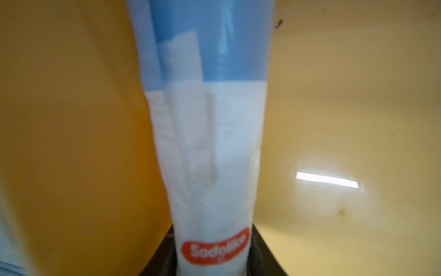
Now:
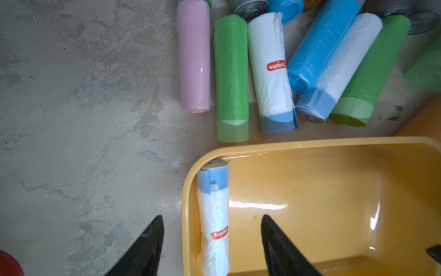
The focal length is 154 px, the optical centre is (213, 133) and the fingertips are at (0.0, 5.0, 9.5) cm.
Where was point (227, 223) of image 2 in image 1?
[248, 218]
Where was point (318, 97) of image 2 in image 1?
out of view
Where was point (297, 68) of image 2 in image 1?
out of view
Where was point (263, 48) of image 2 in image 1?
out of view
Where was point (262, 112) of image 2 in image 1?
out of view
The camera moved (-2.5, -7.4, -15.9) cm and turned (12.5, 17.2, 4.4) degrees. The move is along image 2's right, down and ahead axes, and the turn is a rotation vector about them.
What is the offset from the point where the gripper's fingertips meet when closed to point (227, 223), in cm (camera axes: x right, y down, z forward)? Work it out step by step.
Match in image 1: (248, 218)
Lens distortion: small, but non-square pixels can throw off triangulation
Estimated depth ≈ 21.4 cm
Right of the camera ≈ 2.0 cm
Down from the camera ≈ 11.7 cm
From the fingertips = (right, down, depth) - fingertips = (2.0, 11.7, 21.4) - (0.0, 5.0, 9.5) = (2.0, 6.7, 11.9) cm
Between the fingers? no
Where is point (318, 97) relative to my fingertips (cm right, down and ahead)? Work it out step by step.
Match in image 1: out of view, so can't triangulate
Estimated depth ≈ 21.0 cm
Right of the camera ≈ 14.3 cm
Down from the camera ≈ -4.6 cm
From the fingertips = (right, down, depth) - fingertips = (14.3, -4.6, 21.0) - (0.0, 5.0, 9.5) = (14.3, -9.6, 11.5) cm
Between the fingers? no
